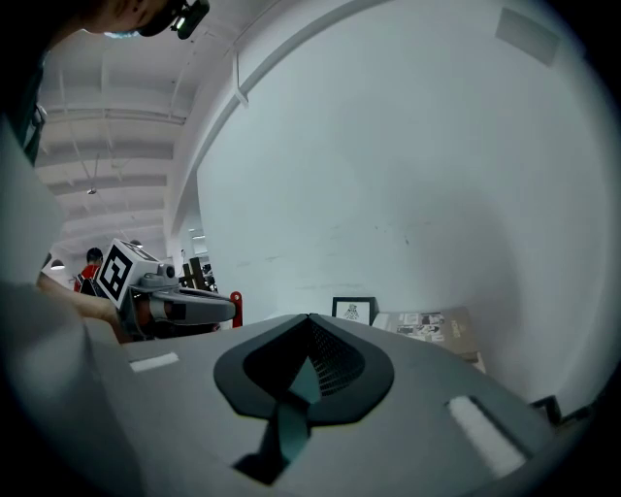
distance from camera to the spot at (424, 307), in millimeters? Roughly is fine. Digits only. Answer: 348
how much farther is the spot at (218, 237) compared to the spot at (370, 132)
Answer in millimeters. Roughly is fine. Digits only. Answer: 669
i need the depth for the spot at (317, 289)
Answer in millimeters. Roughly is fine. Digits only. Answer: 557
